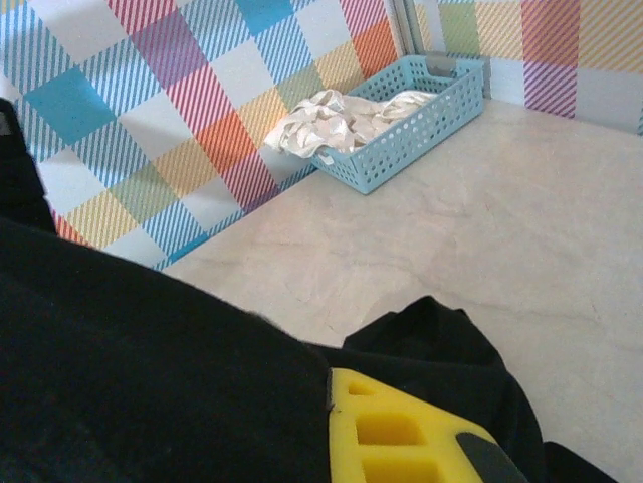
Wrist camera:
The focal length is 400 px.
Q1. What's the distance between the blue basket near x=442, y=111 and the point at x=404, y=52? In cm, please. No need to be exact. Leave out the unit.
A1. 25

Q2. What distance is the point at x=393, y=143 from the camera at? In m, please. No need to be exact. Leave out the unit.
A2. 0.62

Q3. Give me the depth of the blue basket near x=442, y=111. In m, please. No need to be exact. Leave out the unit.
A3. 0.63

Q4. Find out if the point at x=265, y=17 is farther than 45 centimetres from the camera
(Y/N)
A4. Y

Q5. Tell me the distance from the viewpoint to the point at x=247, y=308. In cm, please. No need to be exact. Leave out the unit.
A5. 56

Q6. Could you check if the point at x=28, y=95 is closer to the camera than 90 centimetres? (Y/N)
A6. Y

